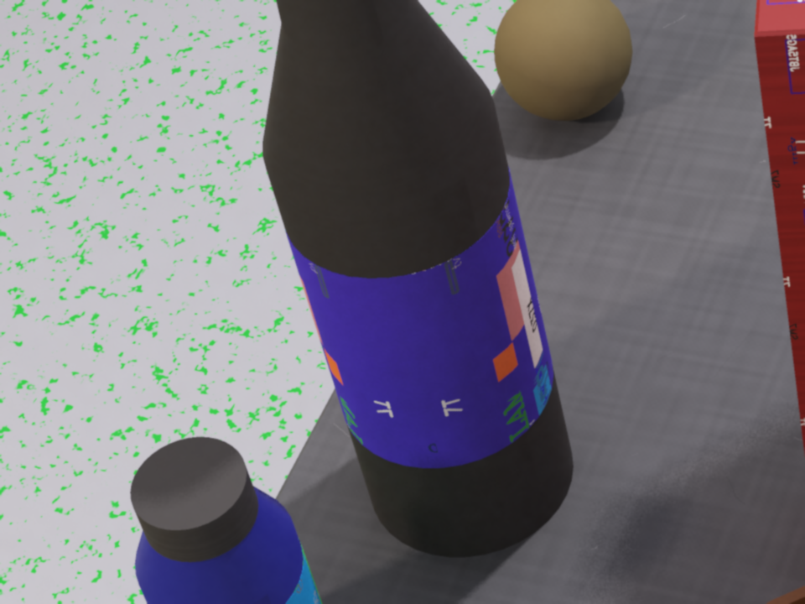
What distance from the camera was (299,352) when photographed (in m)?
1.660

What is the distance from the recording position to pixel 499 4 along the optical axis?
186.4cm

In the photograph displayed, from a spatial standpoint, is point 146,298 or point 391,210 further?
point 146,298

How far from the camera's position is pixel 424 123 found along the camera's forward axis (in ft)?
2.012

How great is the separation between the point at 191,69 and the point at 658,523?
3.978 ft

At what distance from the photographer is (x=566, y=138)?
828 millimetres

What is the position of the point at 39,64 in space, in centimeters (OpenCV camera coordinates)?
(-27.4, -18.0, 191.9)

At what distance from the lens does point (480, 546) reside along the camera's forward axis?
0.714 meters

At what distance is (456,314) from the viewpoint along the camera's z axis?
64.9 centimetres

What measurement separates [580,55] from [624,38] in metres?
0.019

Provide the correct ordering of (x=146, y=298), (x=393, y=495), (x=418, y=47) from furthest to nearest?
1. (x=146, y=298)
2. (x=393, y=495)
3. (x=418, y=47)

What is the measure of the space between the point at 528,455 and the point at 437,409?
1.55 inches

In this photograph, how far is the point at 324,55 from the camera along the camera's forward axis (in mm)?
603

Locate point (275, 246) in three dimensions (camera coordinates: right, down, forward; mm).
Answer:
(-87, -38, 1733)

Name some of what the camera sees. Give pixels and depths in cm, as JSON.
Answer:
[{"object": "ball", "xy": [563, 56], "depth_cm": 80.2}]

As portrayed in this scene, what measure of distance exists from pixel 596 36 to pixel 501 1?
42.18 inches

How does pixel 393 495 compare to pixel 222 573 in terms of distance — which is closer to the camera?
pixel 222 573

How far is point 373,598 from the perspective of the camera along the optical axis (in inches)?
28.10
